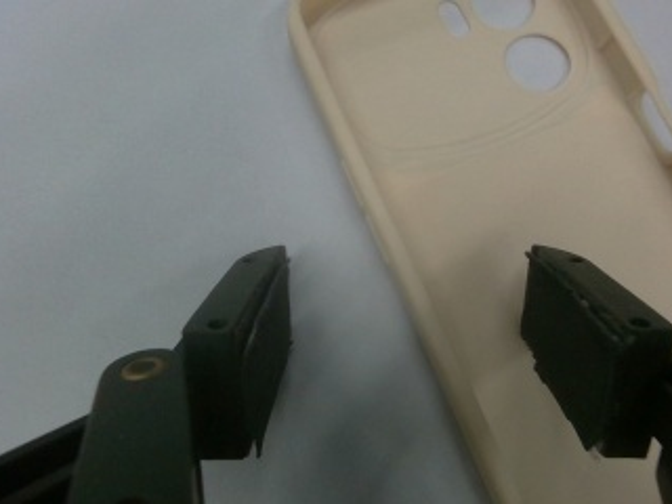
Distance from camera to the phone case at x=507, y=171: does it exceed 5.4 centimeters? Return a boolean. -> true
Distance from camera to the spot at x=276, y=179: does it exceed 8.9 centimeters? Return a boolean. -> true
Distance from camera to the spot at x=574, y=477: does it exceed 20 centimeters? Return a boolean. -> false
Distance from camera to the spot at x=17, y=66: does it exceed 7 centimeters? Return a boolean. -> true
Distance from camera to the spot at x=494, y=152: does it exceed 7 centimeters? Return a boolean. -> true
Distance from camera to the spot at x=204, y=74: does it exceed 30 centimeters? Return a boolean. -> false
